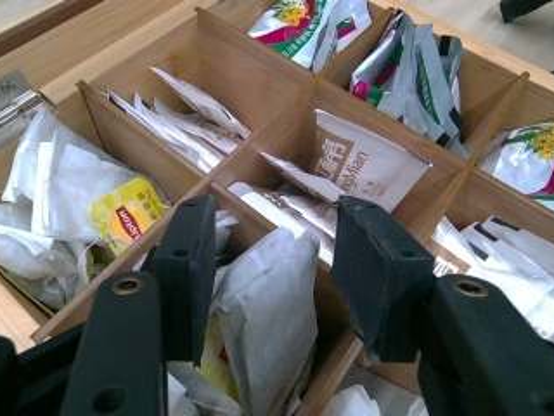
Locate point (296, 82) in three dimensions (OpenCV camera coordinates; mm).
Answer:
(9, -57, 170)

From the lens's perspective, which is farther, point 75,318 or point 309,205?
point 309,205

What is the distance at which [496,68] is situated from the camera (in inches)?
7.34

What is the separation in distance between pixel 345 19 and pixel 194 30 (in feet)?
0.257

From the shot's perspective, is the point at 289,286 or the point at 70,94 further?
the point at 70,94

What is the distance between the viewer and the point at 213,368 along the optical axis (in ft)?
0.347

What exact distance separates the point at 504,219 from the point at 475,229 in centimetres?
1.1

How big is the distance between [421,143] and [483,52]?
75 millimetres

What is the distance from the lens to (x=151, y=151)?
0.471ft

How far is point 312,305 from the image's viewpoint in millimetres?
104

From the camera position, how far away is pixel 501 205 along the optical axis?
149mm

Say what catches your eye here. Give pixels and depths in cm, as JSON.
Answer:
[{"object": "white tea bag", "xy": [269, 304], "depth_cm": 9.4}, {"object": "yellow label", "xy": [125, 215], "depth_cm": 13.5}]

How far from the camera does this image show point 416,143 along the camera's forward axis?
6.00 inches

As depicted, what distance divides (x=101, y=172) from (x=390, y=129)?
11.6 cm

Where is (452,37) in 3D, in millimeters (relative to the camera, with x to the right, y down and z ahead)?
(84, -82, 187)

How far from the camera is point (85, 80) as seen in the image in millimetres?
149

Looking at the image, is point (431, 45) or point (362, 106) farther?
point (431, 45)

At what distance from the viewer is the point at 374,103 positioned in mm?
164
